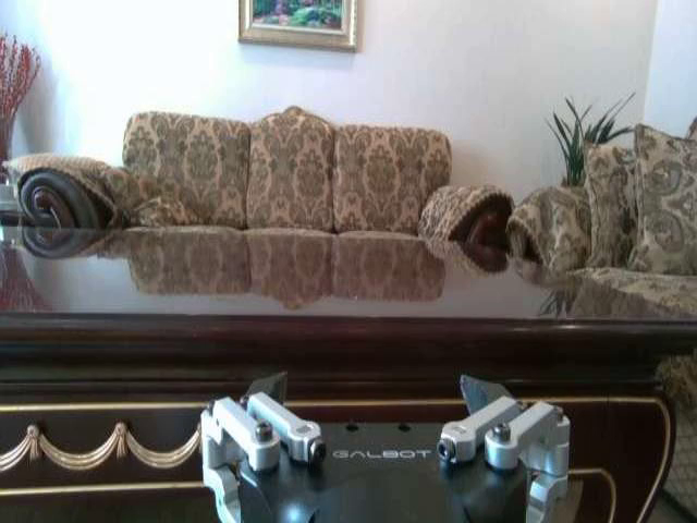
Who's closer to the camera, the surface at x=485, y=67 or the surface at x=132, y=381?
surface at x=132, y=381

Are the camera and the surface at x=255, y=61 separated by more than 20 feet?
no

the surface at x=623, y=318 further from lens than the surface at x=216, y=92
no

Which one is more in the foreground, the surface at x=433, y=71 or the surface at x=501, y=329?
surface at x=501, y=329

What's the length of the vector from the surface at x=433, y=71 to the surface at x=216, y=92, in feet? Number only.
5.0

Q: distance between the surface at x=501, y=329 and the surface at x=255, y=61, in feet? Number only.
7.9

Estimate the real-world distance between the surface at x=132, y=381 and the surface at x=623, y=318. Give it in feet. Number only.
2.4

